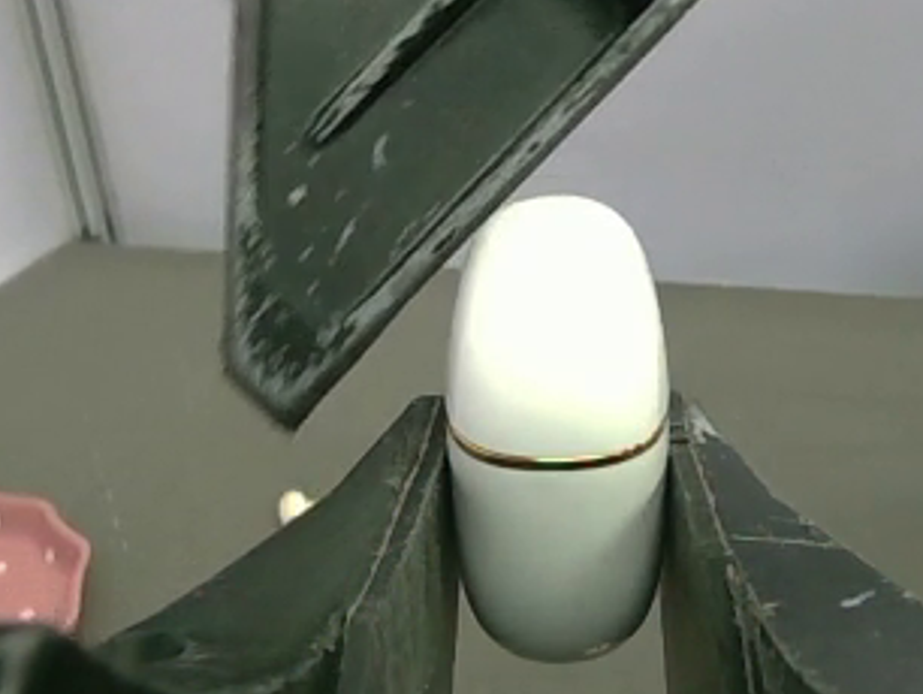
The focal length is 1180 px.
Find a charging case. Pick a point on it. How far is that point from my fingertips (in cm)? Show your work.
Where the fingertips would meet: at (560, 428), depth ≈ 14.9 cm
Charging case: at (556, 457), depth ≈ 11.3 cm
Forward = object depth - fingertip depth = 11.3 - 14.9 = -3.6 cm
Right of the fingertips ≈ -0.1 cm
Down from the fingertips ≈ -0.2 cm
Total distance = √(forward² + right² + down²) = √((-3.6)² + (-0.1)² + (-0.2)²) = 3.6 cm
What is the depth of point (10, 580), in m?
0.544
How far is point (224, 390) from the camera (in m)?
0.711
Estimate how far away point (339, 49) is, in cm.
15.7
